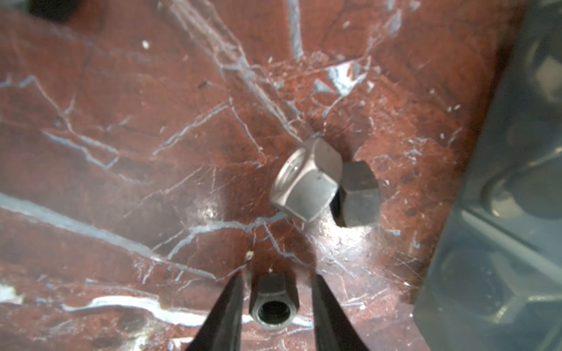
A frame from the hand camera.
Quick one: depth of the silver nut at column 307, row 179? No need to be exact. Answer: Roughly 6 centimetres.
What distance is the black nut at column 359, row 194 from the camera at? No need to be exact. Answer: 6 centimetres from the camera.
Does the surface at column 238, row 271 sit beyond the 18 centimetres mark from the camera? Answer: no
